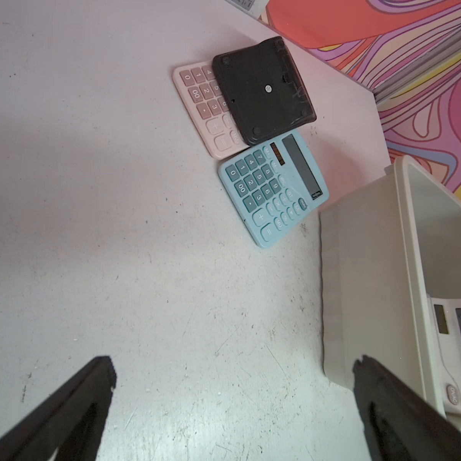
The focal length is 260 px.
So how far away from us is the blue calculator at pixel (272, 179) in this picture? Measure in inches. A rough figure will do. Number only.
14

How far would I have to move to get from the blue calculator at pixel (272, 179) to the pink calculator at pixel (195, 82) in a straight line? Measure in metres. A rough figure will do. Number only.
0.16

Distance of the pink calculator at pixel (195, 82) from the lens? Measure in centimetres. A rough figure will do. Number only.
33

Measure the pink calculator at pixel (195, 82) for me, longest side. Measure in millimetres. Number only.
123

